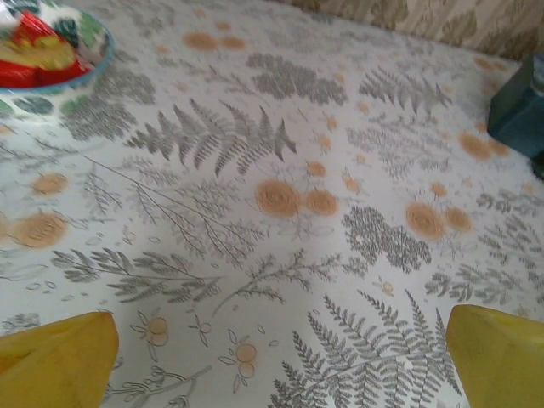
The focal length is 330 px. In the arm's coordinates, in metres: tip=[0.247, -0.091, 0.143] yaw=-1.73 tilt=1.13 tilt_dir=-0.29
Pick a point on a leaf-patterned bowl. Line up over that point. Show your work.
Leaf-patterned bowl: at (42, 104)
Going straight down, the gripper lands at: (221, 395)
Error right in the image ≈ -0.150 m
Error up in the image ≈ 0.173 m
Image right, in the arm's axes = (cos(yaw), sin(yaw)) = (cos(-1.73), sin(-1.73)) = (-0.159, -0.987)
Image up, in the arm's axes = (-sin(yaw), cos(yaw)) = (0.987, -0.159)
Move = error right × image right + error up × image up = -0.150 × (-0.159, -0.987) + 0.173 × (0.987, -0.159) = (0.195, 0.121) m
Goal = tip + move = (0.247, -0.091) + (0.195, 0.121) = (0.442, 0.030) m
Length of the move = √(0.195² + 0.121²) = 0.229 m
Already lined up (within 0.02 m)? 0.229 ≥ 0.02, so no
